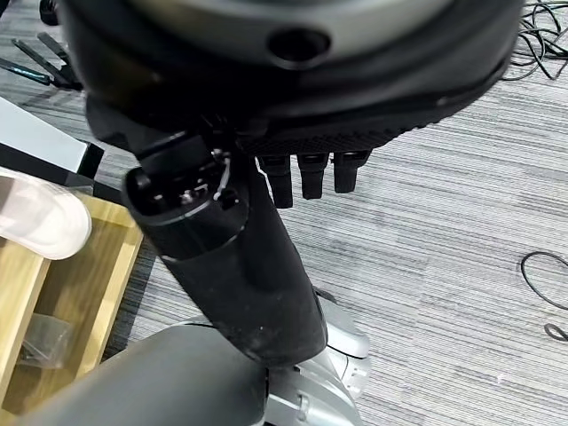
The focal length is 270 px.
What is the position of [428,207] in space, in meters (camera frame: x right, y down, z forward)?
(0.315, -0.029, 0.589)

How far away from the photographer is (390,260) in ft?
1.893

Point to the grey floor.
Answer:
(462, 231)

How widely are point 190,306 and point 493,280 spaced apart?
2.102 feet

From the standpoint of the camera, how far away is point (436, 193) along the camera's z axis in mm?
591

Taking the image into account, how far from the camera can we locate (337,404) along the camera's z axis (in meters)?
0.157

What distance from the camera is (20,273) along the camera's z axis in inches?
14.27

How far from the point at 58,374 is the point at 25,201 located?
15.17 inches

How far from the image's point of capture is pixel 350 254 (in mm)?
592

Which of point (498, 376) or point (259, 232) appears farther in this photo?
point (498, 376)

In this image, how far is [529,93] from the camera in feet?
1.952

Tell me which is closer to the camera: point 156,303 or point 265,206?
point 265,206

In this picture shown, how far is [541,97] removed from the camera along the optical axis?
1.931ft

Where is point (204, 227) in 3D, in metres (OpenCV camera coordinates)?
(-0.020, 0.002, 0.067)

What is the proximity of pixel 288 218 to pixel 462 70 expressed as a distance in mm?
583

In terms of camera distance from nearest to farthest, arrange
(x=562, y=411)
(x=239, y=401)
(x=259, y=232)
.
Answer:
(x=259, y=232)
(x=239, y=401)
(x=562, y=411)

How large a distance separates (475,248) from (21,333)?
78.2 centimetres

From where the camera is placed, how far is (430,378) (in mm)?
518
